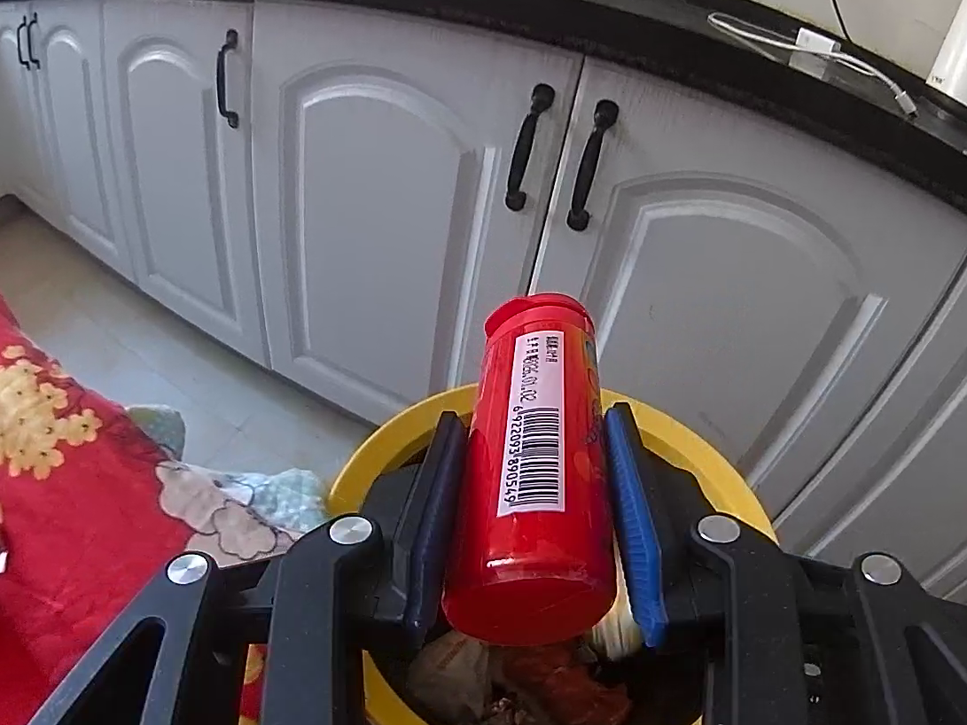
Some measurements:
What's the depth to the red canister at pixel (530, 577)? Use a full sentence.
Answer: The distance between the lens and the red canister at pixel (530, 577) is 7.9 cm.
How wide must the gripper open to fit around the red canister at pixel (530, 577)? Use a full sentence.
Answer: The physical width of the red canister at pixel (530, 577) comes out to 2.7 cm.
